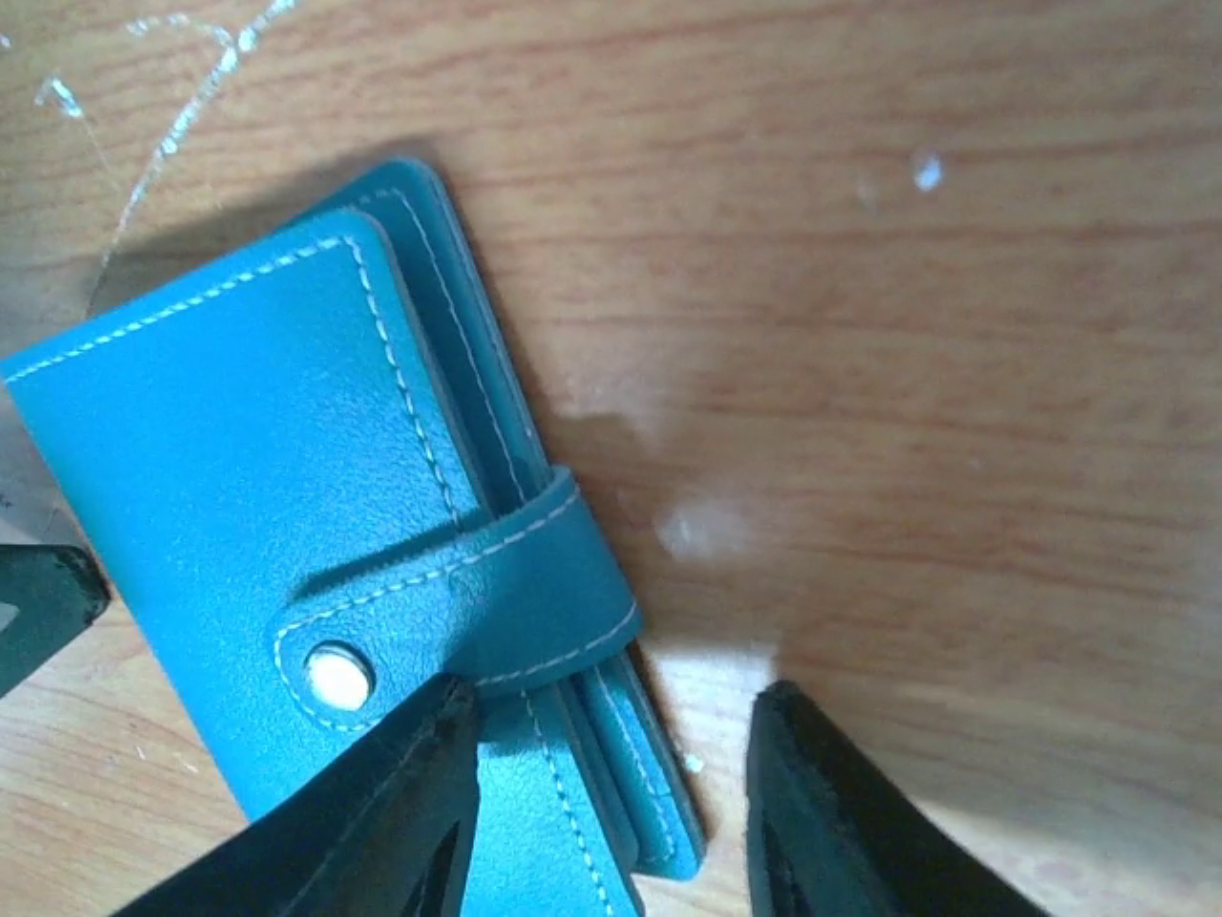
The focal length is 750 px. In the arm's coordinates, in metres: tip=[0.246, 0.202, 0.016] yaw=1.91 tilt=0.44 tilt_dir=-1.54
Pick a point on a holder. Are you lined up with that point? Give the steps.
Holder: at (287, 516)
Going straight down, the gripper lands at: (627, 702)
Offset right in the image ≈ -0.042 m
Offset up in the image ≈ 0.023 m
Image right, in the arm's axes = (cos(yaw), sin(yaw)) = (cos(1.91), sin(1.91)) = (-0.333, 0.943)
Image up, in the arm's axes = (-sin(yaw), cos(yaw)) = (-0.943, -0.333)
Move = offset right × image right + offset up × image up = -0.042 × (-0.333, 0.943) + 0.023 × (-0.943, -0.333) = (-0.008, -0.047) m
Target = tip + move = (0.246, 0.202) + (-0.008, -0.047) = (0.238, 0.155) m
Length of the move = √((-0.008)² + (-0.047)²) = 0.048 m
Lined up (within 0.02 m)? 0.048 ≥ 0.02, so no
